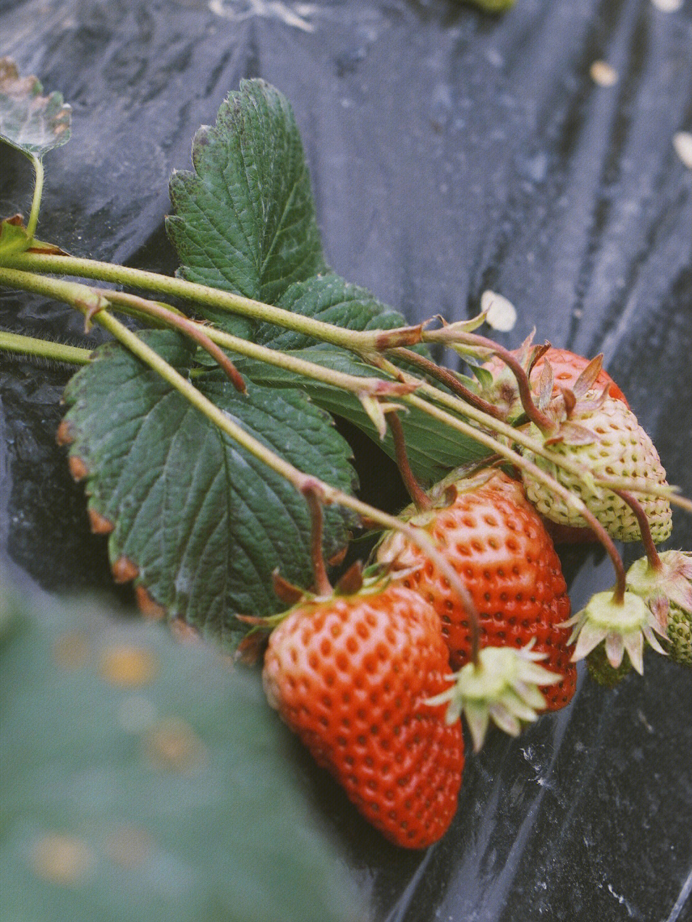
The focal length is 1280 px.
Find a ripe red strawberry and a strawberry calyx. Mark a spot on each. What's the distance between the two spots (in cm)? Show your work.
Ripe red strawberry: pixel (373, 705), depth ≈ 20.7 cm
Strawberry calyx: pixel (308, 595), depth ≈ 21.3 cm
Difference across the image ≈ 2.0 cm
Depth difference = 21.3 − 20.7 = 0.6 cm
Straight-line distance = √(difference across the image² + depth difference²) = √(2.0² + 0.6²) = 2.1 cm
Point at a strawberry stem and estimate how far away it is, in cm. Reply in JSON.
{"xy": [178, 326], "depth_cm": 21.6}
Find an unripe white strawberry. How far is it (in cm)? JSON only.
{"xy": [607, 457], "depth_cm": 22.3}
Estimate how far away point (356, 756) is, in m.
0.210
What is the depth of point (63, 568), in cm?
23.0
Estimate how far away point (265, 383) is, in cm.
24.3
